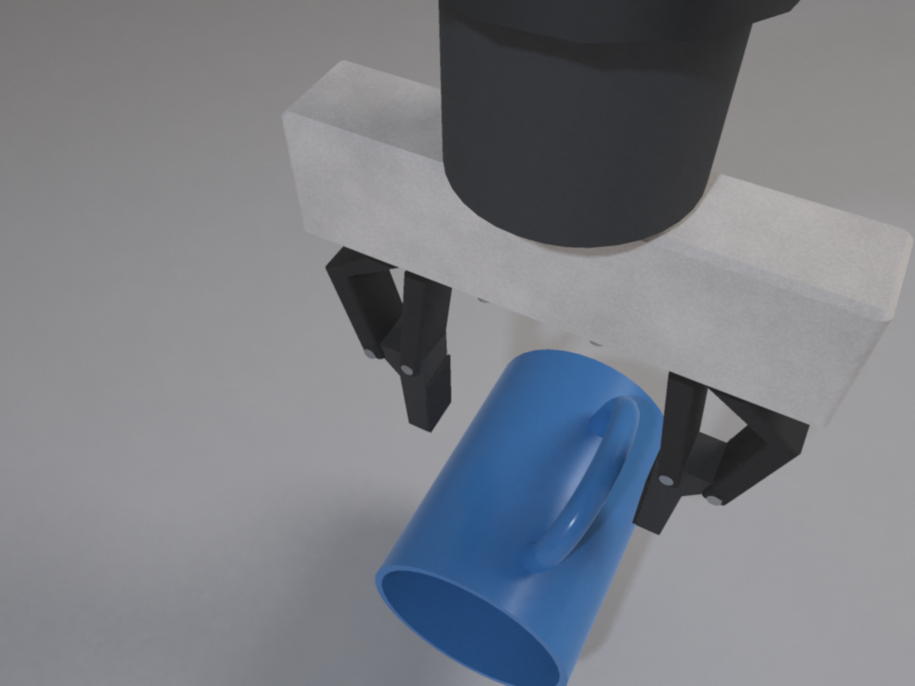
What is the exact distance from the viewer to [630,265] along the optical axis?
7.66 inches

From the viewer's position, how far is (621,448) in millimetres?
274

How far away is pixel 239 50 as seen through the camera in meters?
1.052

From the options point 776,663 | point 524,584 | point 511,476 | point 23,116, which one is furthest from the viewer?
point 23,116

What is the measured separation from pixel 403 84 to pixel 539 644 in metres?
0.225

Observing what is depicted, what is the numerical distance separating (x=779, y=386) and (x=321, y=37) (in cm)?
101.8

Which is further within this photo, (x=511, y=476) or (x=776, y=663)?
(x=776, y=663)

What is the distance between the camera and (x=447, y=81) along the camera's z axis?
0.173 metres

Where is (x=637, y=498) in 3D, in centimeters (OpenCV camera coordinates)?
(7.1, 6.1, 32.5)

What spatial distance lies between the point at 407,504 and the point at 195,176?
1.486 ft

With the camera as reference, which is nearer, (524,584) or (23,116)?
(524,584)

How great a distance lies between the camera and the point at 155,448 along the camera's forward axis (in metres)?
0.483

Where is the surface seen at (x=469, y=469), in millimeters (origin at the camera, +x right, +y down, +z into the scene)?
(4, 48, 313)

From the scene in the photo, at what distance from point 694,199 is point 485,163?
0.158ft

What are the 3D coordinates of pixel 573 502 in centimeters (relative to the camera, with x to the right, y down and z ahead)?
(3.7, 5.1, 26.6)

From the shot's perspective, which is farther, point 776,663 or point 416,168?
point 776,663

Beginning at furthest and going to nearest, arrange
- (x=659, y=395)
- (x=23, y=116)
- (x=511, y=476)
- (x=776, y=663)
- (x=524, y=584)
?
(x=23, y=116) → (x=659, y=395) → (x=776, y=663) → (x=511, y=476) → (x=524, y=584)

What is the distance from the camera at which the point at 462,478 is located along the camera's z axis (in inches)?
12.25

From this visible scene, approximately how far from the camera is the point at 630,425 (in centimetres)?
28.2

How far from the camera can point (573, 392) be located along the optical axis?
0.327 metres

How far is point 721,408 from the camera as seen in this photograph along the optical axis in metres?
0.510

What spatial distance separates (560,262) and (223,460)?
0.325 m

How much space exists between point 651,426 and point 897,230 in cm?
16.0
